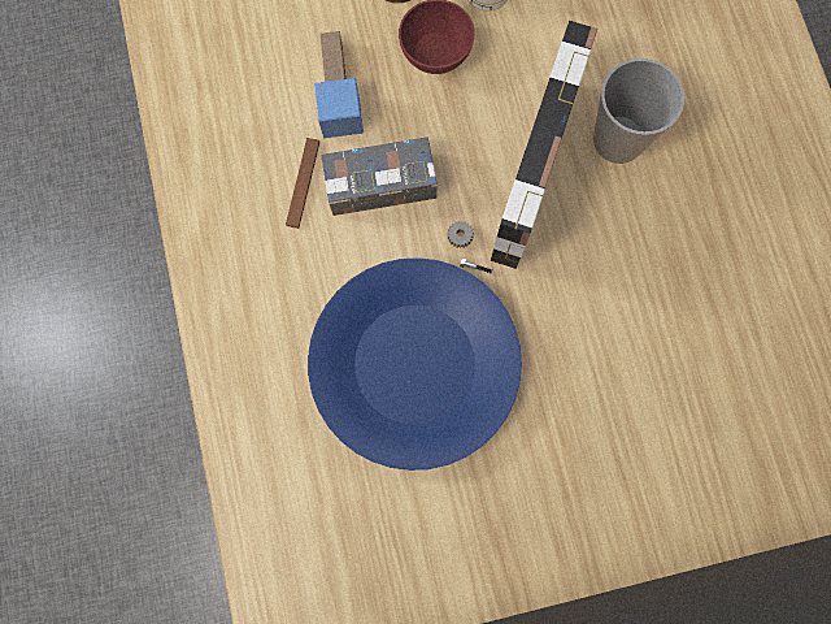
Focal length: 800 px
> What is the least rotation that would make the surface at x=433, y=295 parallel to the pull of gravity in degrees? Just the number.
70
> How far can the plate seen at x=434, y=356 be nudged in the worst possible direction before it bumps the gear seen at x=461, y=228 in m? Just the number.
0.028
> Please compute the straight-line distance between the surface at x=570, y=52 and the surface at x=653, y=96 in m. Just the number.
0.122
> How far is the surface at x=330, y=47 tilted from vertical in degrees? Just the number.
90
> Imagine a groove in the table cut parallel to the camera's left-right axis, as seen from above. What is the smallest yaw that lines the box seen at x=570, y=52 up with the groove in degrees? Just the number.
71
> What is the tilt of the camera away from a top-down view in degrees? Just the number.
12
